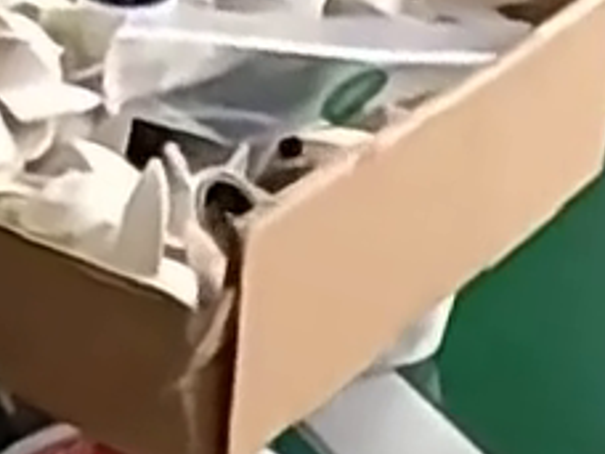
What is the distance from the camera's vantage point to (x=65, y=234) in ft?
1.353

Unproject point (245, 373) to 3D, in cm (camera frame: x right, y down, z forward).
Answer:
(-1.3, 3.3, 39.9)

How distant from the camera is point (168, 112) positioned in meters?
0.463

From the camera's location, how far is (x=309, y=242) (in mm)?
395

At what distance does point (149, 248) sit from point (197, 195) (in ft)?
0.092

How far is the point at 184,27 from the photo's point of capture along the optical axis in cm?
46.2

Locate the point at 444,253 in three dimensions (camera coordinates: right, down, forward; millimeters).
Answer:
(38, 7, 462)

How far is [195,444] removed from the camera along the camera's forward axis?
1.328ft

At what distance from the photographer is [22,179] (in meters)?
0.430

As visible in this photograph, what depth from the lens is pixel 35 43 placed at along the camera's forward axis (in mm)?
446

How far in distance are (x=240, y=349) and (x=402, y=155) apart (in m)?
0.062

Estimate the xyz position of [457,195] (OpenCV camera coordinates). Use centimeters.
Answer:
(4.0, -0.8, 45.3)

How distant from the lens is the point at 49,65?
0.447 meters

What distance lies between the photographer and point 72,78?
1.504ft
